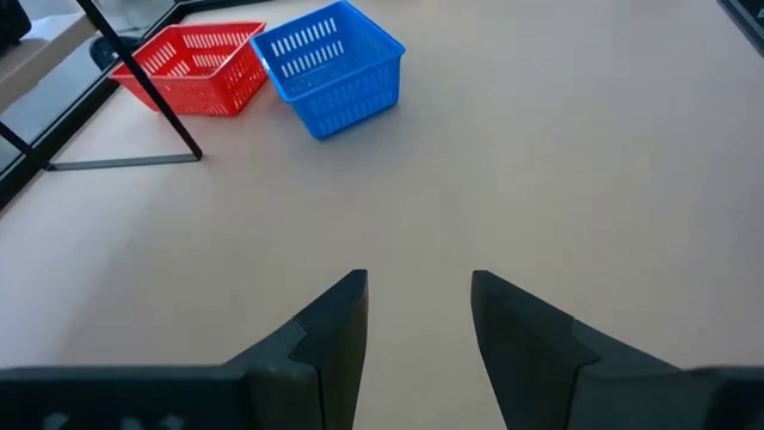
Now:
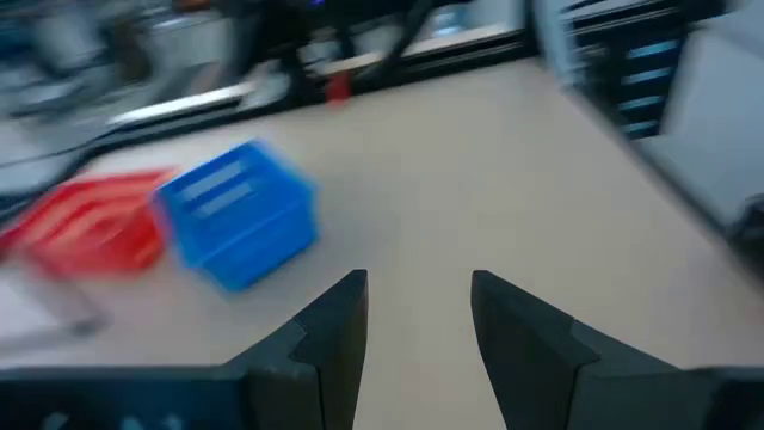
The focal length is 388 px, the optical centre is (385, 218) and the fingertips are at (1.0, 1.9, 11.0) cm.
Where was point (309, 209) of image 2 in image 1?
[396, 70]
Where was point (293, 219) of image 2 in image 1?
[382, 74]
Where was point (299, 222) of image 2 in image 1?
[387, 80]
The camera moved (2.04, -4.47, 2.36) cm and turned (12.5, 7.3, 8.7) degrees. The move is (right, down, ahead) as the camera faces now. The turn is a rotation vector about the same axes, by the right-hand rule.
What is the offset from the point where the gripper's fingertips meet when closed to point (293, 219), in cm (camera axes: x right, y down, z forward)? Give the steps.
In image 1: (382, 74)
Lens distortion: small
Without the rotation = (382, 74) rotated by (-12.5, -7.3, -8.7) degrees = (319, 169)
Parallax in y = 169 - 219 = -50 px
Pixels from centre = 169 - 218 = -49 px
Depth = (focal length * move down - pixels from centre * move ahead) / parallax = (388 * (-4.47) - (-49) * 2.36) / (-50) = (-1734.36 - (-115.64)) / (-50) = -1618.72 / (-50) = 32.4 cm
Right of the camera = (x - centre x) * depth / focal length = (293 - 385) * 32.4 / 388 = -7.7 cm
Down from the camera = (y - centre y) * depth / focal length = (219 - 218) * 32.4 / 388 = 0.1 cm
From the fingertips = (right, down, depth) - fingertips = (-7.7, 0.1, 32.4) - (1.0, 1.9, 11.0) = (-8.7, -1.8, 21.4) cm
Is that point where the fingertips would close? no
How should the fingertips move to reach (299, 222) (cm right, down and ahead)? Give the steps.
In image 1: (387, 80)
Lens distortion: small
Without the rotation = (387, 80) rotated by (-12.5, -7.3, -8.7) degrees = (325, 174)
Parallax in y = 174 - 222 = -48 px
Pixels from centre = 174 - 218 = -44 px
Depth = (focal length * move down - pixels from centre * move ahead) / parallax = (388 * (-4.47) - (-44) * 2.36) / (-48) = (-1734.36 - (-103.84)) / (-48) = -1630.52 / (-48) = 34.0 cm
Right of the camera = (x - centre x) * depth / focal length = (299 - 385) * 34.0 / 388 = -7.5 cm
Down from the camera = (y - centre y) * depth / focal length = (222 - 218) * 34.0 / 388 = 0.4 cm
From the fingertips = (right, down, depth) - fingertips = (-7.5, 0.4, 34.0) - (1.0, 1.9, 11.0) = (-8.5, -1.5, 23.0) cm
Is that point where the fingertips would close? no
